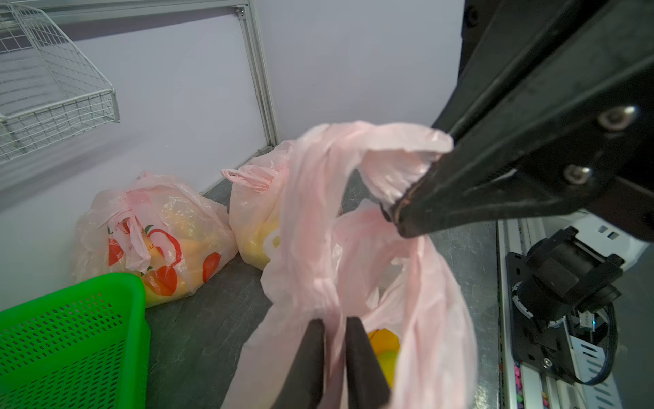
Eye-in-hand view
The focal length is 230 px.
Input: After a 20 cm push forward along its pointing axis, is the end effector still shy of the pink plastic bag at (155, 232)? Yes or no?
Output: Yes
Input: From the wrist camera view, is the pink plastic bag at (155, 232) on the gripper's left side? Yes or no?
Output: Yes
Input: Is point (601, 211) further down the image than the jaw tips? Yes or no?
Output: No
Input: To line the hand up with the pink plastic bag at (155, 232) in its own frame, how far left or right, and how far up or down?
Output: 28.3 cm left, 12.1 cm down
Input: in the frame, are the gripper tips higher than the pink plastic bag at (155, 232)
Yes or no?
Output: No
